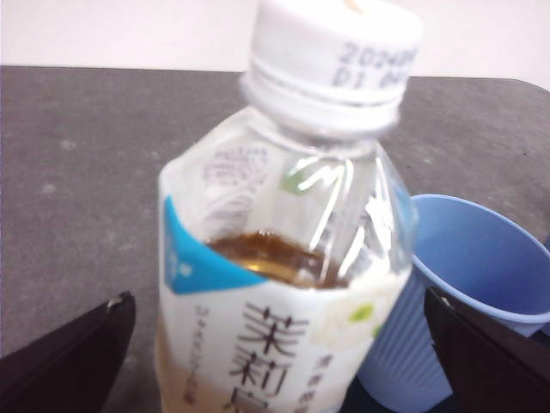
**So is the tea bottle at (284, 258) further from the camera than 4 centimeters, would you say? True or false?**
true

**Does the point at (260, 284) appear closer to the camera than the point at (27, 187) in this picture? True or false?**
true

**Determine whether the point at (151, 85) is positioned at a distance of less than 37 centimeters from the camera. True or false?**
false

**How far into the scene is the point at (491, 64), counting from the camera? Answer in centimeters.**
85.6 centimeters

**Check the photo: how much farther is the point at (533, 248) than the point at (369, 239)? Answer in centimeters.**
11.2 centimeters

